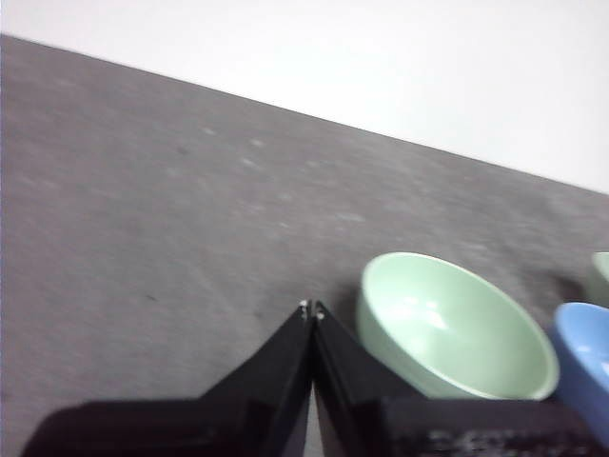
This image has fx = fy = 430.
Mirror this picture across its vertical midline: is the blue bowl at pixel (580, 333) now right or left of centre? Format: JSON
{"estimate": "left"}
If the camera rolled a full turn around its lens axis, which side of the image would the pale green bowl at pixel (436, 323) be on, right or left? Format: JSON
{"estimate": "right"}
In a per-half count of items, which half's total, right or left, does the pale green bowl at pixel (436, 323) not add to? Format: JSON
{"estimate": "left"}
